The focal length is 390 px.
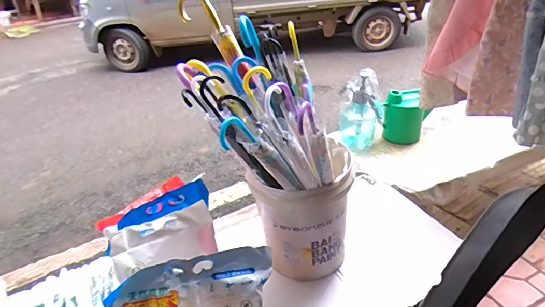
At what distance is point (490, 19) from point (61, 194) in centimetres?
241.4

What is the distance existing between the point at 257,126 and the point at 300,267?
0.479 m

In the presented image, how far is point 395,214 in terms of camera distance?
1425 mm

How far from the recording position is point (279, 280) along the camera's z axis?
115.2cm

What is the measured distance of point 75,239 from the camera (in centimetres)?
212.1

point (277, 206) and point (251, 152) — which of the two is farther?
point (277, 206)

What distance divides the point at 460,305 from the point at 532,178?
2256mm

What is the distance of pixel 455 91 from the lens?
4.322 ft

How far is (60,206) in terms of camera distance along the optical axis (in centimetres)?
222.2

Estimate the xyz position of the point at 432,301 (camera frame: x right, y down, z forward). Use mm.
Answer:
(123, 113, 297)

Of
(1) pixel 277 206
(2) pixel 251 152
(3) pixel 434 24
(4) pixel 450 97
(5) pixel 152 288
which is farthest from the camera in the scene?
(4) pixel 450 97

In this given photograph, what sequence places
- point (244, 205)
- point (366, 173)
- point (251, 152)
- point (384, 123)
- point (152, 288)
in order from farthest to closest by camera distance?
1. point (244, 205)
2. point (384, 123)
3. point (366, 173)
4. point (251, 152)
5. point (152, 288)

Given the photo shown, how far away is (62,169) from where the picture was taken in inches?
99.22

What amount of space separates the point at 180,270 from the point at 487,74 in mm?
1016

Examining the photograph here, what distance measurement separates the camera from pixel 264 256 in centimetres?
81.7

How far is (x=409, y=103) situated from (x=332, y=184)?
84.6cm

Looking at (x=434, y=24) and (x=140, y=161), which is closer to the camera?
(x=434, y=24)

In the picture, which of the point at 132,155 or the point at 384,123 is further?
the point at 132,155

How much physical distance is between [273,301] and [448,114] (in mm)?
1305

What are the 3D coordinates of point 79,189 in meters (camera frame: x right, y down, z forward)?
(-1.230, 0.226, 2.473)

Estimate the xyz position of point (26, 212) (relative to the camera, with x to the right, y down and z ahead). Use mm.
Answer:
(-1379, 333, 2183)

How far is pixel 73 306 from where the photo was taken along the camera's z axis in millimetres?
1030

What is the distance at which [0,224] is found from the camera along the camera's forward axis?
6.966ft
